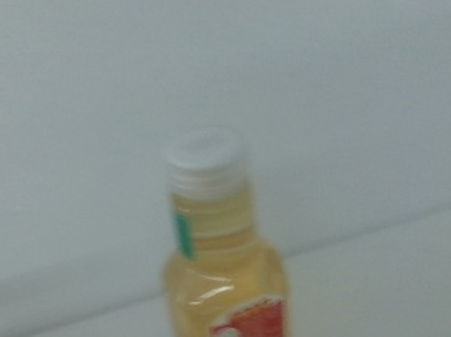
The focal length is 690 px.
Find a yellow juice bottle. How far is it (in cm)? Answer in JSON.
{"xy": [226, 320], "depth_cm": 33.5}
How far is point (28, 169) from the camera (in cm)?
48.9
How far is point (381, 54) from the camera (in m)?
0.515
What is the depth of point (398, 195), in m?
0.602
